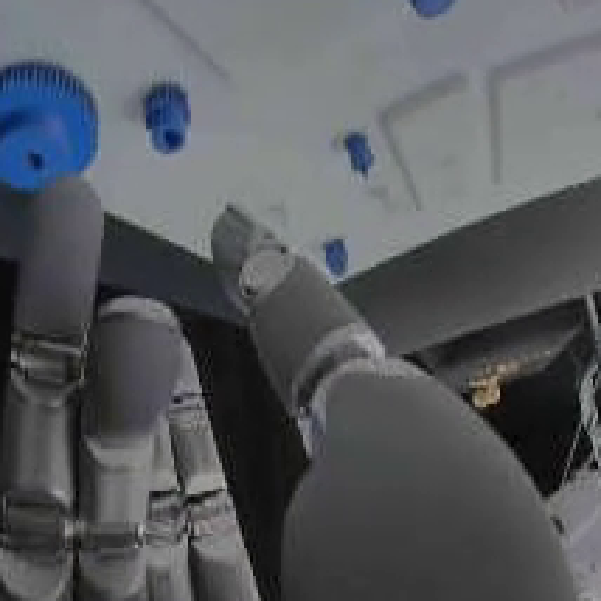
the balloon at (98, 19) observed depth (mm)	No balloon in view.
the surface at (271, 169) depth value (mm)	229
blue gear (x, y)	(35, 124)
